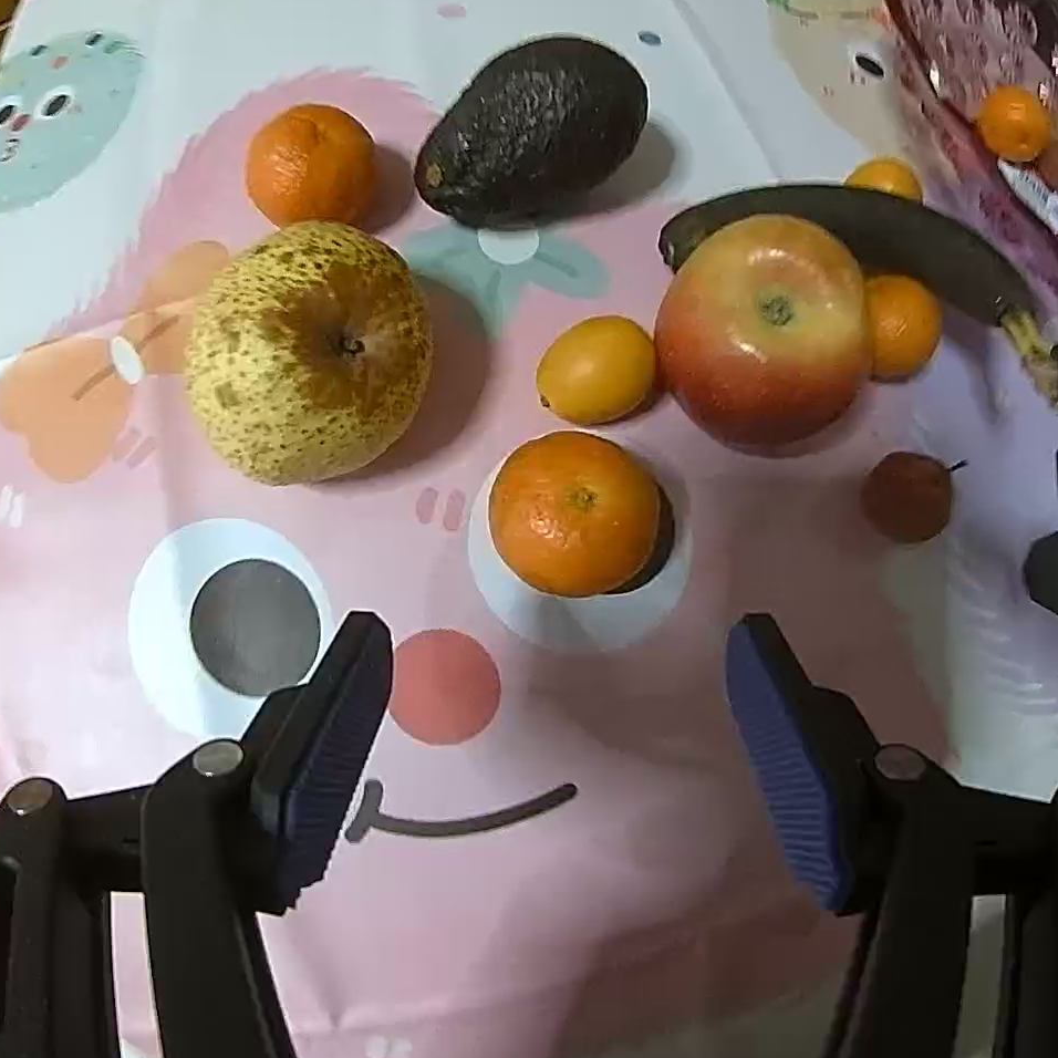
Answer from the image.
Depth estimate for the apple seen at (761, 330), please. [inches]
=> 6.8 inches
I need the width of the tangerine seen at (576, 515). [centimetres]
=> 5.1 centimetres
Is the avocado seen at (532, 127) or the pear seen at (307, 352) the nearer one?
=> the pear
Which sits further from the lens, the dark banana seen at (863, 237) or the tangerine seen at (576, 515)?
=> the dark banana
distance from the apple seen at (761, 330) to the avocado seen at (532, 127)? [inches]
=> 3.6 inches
